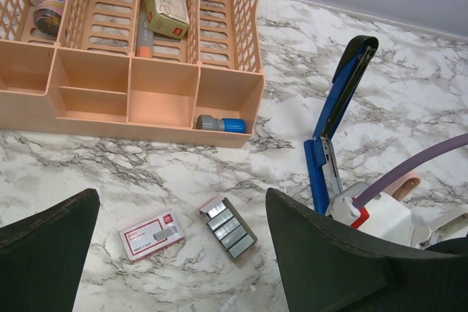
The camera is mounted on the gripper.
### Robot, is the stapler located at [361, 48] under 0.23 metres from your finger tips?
No.

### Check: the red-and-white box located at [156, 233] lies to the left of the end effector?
Yes.

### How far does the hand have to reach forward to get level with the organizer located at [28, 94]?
151 millimetres.

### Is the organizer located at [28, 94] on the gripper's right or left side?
Left.

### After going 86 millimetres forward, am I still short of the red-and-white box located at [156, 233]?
No.

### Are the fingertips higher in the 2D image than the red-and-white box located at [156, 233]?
Yes.

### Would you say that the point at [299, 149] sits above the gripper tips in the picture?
Yes.

